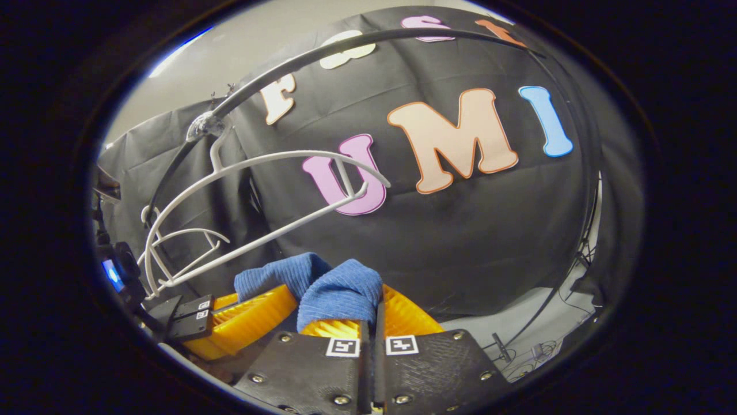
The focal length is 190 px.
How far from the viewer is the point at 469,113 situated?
41.6 centimetres

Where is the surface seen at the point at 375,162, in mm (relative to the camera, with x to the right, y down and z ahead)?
(17, -184, 578)

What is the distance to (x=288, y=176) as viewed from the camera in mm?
699

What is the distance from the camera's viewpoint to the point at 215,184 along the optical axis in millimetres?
590

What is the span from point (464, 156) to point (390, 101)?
0.302 metres

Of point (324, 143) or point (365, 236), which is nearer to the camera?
point (324, 143)

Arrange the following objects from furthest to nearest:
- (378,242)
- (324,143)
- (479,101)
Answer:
1. (378,242)
2. (324,143)
3. (479,101)

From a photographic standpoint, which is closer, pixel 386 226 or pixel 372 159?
pixel 372 159

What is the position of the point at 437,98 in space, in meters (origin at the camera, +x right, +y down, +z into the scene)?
(0.203, -0.392, 0.431)

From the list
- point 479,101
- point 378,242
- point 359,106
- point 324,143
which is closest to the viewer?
point 479,101

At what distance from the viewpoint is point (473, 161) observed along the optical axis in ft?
1.565

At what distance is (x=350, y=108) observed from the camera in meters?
0.525

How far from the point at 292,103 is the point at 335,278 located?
75.9cm

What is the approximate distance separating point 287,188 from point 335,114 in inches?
15.63

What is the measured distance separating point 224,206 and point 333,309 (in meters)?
0.838

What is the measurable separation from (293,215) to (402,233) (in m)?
0.471

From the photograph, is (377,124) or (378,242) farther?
(378,242)

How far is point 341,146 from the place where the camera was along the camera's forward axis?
59.0 cm

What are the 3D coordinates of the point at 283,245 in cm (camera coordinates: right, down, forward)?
(-41.8, 18.0, 80.6)

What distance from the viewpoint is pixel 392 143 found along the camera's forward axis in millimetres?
536

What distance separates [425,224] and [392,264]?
0.767ft

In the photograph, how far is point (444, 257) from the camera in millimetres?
628

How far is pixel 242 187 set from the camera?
2.232ft
